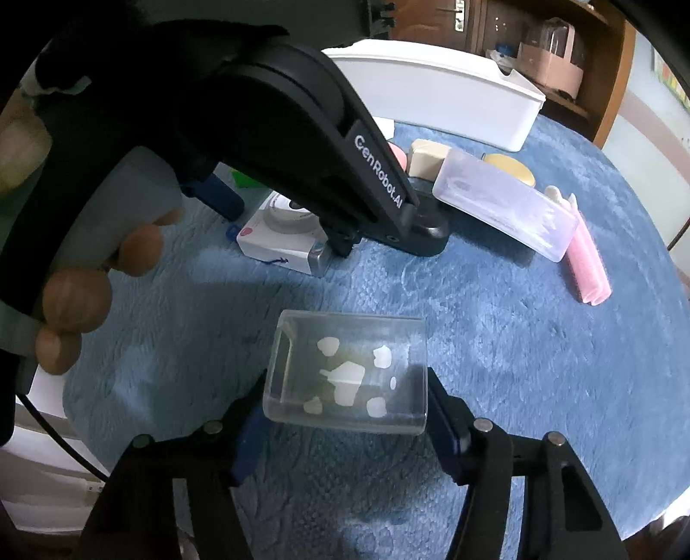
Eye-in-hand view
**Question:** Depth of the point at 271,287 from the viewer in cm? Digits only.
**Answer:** 14.7

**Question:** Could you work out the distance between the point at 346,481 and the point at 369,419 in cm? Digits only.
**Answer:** 3.9

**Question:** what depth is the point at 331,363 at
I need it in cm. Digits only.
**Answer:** 10.0

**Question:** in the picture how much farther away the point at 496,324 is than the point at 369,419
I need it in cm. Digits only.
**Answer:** 4.3

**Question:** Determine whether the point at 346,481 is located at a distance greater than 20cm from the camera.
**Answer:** no

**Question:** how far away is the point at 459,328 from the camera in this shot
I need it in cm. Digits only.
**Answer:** 13.1

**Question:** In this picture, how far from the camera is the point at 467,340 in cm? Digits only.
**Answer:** 12.8

